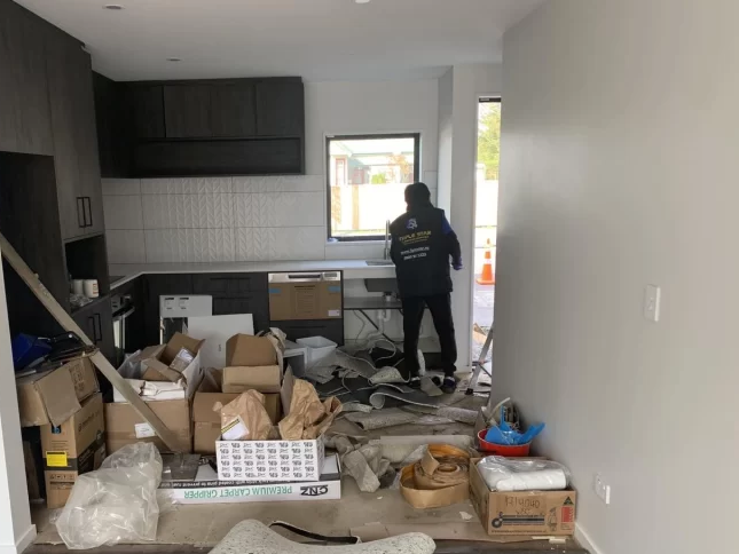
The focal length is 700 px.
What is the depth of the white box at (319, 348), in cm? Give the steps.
Edges: (304, 358), (337, 343)
True size: about 28.8 cm
Size in pixels = sqrt((337 - 304)^2 + (358 - 343)^2) = 36 px
Depth = focal length * true size / size in pixels = 700 * 28.8 / 36 = 560.0 cm
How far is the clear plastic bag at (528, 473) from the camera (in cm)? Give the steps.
Edges: (479, 473), (568, 474)
True size: about 38.6 cm
Size in pixels = sqrt((568 - 479)^2 + (474 - 473)^2) = 89 px
Depth = focal length * true size / size in pixels = 700 * 38.6 / 89 = 303.6 cm
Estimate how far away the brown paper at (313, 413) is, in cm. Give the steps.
Edges: (305, 380), (284, 440)
True size: about 30.8 cm
Size in pixels = sqrt((305 - 284)^2 + (440 - 380)^2) = 64 px
Depth = focal length * true size / size in pixels = 700 * 30.8 / 64 = 336.9 cm
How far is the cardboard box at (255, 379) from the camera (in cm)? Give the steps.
Edges: (221, 379), (281, 379)
True size: about 33.1 cm
Size in pixels = 281 - 221 = 60 px
Depth = focal length * true size / size in pixels = 700 * 33.1 / 60 = 386.2 cm
